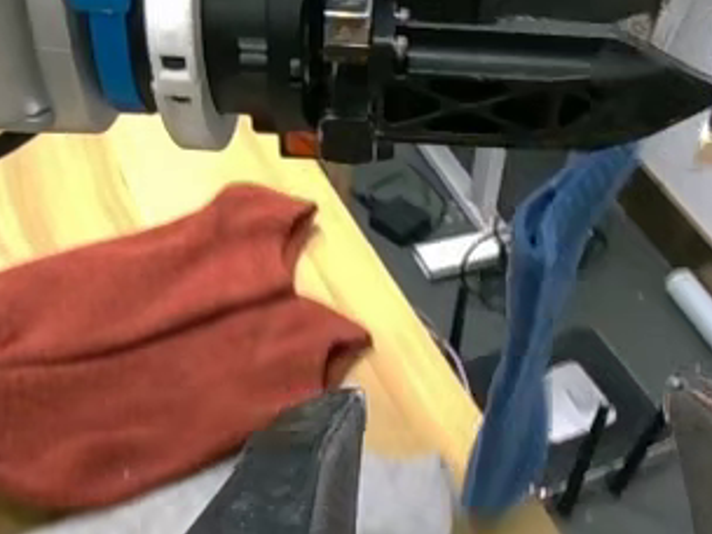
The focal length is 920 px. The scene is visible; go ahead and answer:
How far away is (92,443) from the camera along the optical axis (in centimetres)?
38.1

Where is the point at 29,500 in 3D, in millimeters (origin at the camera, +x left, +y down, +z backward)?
(124, 89, -355)

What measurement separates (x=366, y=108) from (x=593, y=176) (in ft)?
0.311

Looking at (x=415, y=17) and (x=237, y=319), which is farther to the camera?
(x=237, y=319)

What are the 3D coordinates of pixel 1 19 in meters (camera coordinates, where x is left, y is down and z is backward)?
(0.082, -0.057, -0.223)

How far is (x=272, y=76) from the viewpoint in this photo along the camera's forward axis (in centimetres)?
21.6

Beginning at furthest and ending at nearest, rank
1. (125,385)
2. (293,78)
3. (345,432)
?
(125,385) → (293,78) → (345,432)

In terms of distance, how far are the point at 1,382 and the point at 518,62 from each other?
0.284 metres

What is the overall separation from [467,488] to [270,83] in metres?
0.207

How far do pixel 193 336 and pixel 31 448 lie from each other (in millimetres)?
90

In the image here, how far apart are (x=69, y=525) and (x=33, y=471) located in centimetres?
2.7

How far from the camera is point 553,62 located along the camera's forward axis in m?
0.201

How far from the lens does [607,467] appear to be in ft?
3.465

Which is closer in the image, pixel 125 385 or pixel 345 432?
pixel 345 432

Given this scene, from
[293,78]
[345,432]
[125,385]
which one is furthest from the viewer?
[125,385]

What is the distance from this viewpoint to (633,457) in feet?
3.368

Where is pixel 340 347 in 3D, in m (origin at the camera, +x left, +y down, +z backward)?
(0.007, 0.038, -0.431)

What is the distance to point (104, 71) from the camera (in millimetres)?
229

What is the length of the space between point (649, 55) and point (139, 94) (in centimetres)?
12.3

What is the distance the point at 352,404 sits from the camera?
0.102 metres

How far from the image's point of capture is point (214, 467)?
1.248 ft

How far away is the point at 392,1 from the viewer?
0.682 ft

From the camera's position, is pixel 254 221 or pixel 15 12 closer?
pixel 15 12
